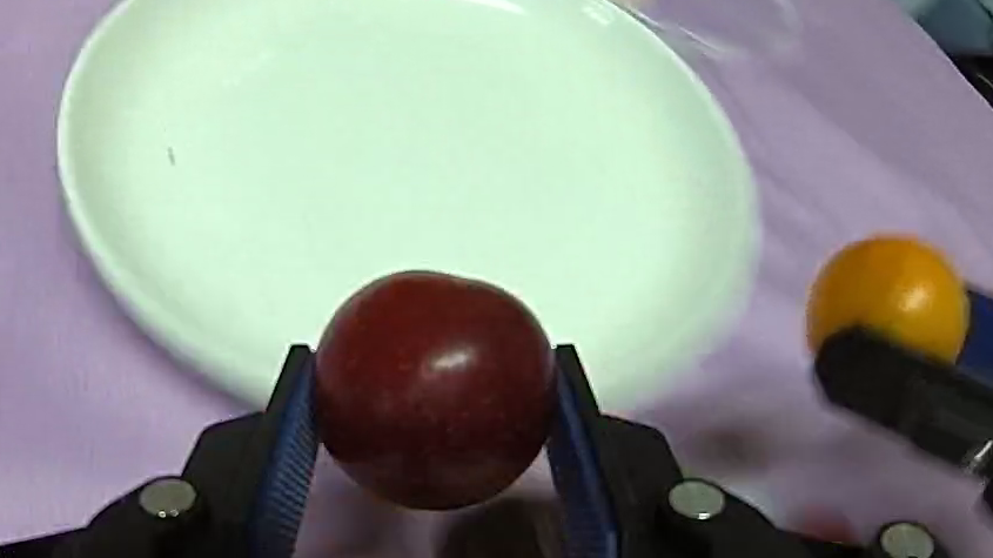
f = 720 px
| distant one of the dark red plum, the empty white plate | The empty white plate |
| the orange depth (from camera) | 5 inches |
